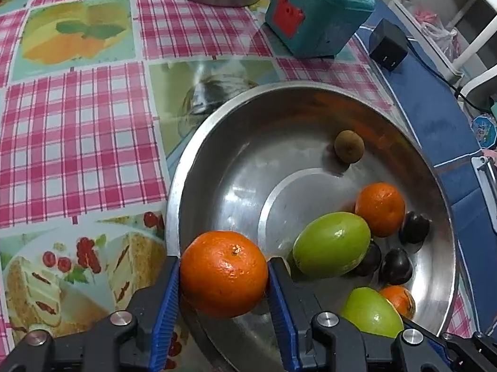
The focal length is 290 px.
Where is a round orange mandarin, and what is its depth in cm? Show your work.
Position in the image: (223, 273)
Endpoints: (180, 274), (268, 274)
Span in the image = 268 - 180 = 88 px
Physical span ~ 3.3 cm
Depth = focal length * physical span / span in the image = 290 * 3.3 / 88 = 10.9 cm
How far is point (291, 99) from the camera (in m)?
0.204
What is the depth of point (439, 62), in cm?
39.4
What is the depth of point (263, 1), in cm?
30.1
